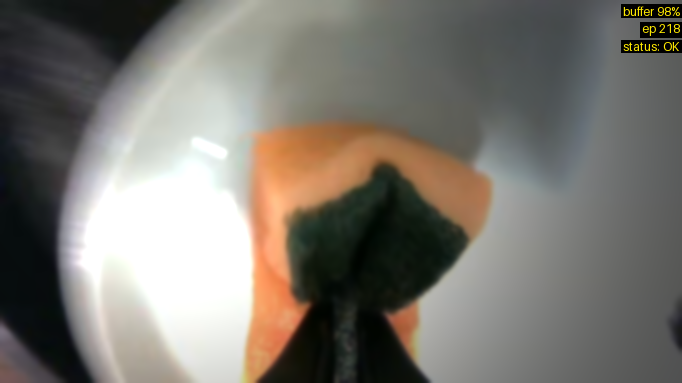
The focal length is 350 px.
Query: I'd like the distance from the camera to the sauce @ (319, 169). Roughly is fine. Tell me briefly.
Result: 9 centimetres, roughly.
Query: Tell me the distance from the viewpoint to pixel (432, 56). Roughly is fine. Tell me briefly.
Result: 8 centimetres from the camera.
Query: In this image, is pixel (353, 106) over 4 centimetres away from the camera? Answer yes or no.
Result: Yes
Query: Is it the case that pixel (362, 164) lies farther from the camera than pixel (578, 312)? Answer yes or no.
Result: No
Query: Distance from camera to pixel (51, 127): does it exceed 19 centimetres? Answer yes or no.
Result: No
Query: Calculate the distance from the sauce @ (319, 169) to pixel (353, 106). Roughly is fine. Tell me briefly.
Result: roughly 2 centimetres
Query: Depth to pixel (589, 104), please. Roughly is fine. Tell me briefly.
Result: Pixel (589, 104) sits about 9 centimetres away.
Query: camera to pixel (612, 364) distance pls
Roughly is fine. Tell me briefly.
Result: 13 centimetres or so.
